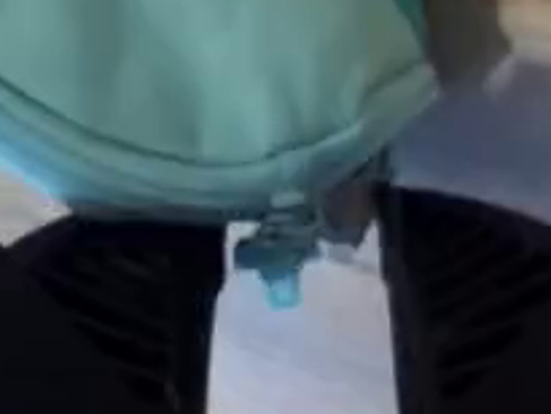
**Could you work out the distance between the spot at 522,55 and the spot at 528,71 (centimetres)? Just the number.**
0.4

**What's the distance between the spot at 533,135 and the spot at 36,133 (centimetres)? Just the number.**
10.6

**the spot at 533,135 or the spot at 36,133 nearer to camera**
spot at 36,133

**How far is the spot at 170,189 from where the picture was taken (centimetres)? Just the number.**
18.4

